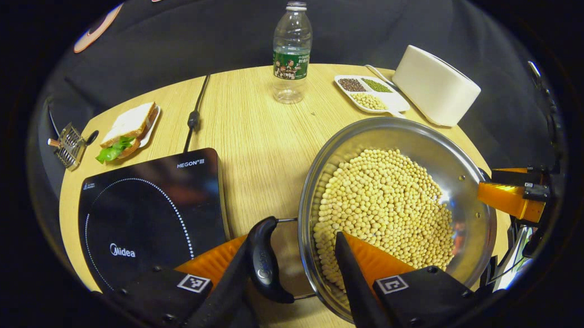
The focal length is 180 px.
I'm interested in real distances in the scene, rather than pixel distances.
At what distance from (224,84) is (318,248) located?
419mm

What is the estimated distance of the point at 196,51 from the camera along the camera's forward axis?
343mm

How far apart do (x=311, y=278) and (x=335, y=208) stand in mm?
97

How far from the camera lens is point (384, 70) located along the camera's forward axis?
515 mm

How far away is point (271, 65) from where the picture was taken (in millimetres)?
441

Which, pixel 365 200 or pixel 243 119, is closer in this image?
pixel 365 200

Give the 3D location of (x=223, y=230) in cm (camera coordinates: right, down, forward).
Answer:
(-6.0, 6.5, 13.7)

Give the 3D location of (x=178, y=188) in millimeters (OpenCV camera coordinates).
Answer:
(-116, 28, 156)

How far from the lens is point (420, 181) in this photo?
209 millimetres

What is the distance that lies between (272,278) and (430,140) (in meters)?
0.263

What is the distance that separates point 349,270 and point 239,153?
212 millimetres

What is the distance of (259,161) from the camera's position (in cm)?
24.0

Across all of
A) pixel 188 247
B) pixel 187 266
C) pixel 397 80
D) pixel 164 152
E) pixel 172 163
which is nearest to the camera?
pixel 187 266

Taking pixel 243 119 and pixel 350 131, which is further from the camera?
pixel 243 119

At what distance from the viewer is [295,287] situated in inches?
5.68

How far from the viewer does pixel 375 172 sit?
21.4cm

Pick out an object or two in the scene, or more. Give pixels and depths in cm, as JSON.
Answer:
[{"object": "wooden table", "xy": [262, 121], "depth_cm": 28.9}, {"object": "pot", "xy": [396, 211], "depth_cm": 18.7}, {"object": "induction cooktop", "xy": [153, 213], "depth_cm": 13.5}]

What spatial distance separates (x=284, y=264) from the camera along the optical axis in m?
0.160
